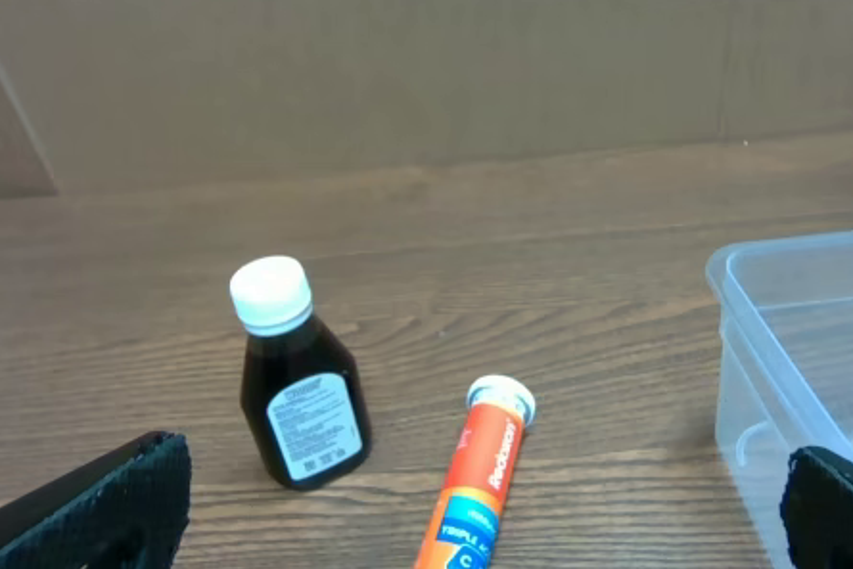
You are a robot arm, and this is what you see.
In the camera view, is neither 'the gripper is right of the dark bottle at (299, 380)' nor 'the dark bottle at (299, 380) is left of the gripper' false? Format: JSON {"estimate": "yes"}
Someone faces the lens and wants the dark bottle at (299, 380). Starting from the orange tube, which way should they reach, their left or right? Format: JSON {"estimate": "right"}
